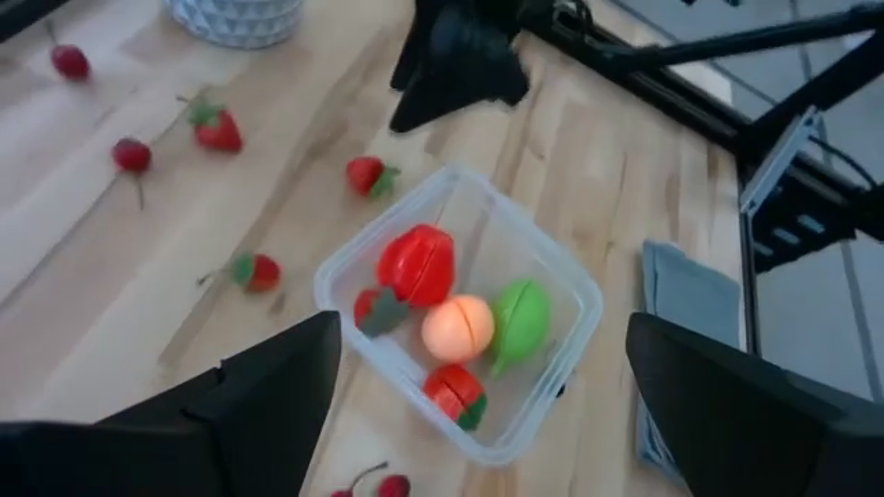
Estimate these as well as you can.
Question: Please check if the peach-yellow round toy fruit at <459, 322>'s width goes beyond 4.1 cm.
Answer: Yes

